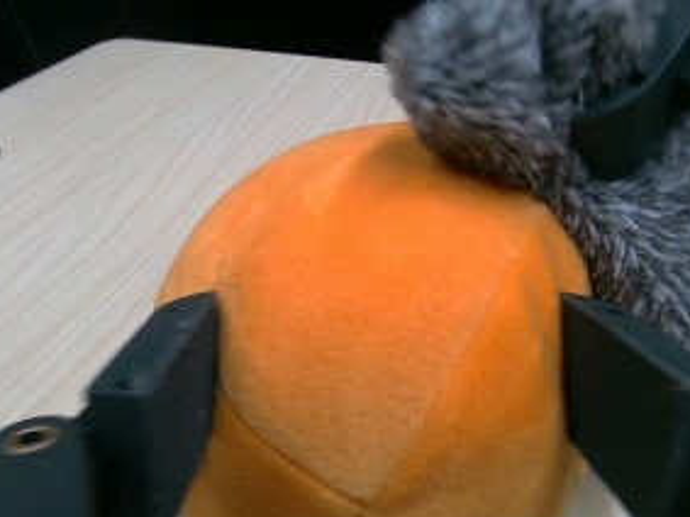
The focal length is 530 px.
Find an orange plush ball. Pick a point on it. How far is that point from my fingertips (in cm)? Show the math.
Where the fingertips would meet: at (383, 328), depth: about 11.4 cm
Orange plush ball: at (386, 474), depth: about 7.7 cm
Ahead = object depth - fingertip depth = 7.7 - 11.4 = -3.7 cm
Right of the fingertips: about -0.3 cm
Down from the fingertips: about 1.9 cm
Distance = sqrt(ahead^2 + right^2 + down^2) = sqrt((-3.7)^2 + (-0.3)^2 + 1.9^2) = 4.2 cm
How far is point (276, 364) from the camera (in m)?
0.083
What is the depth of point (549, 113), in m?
0.092
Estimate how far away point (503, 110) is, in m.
0.091
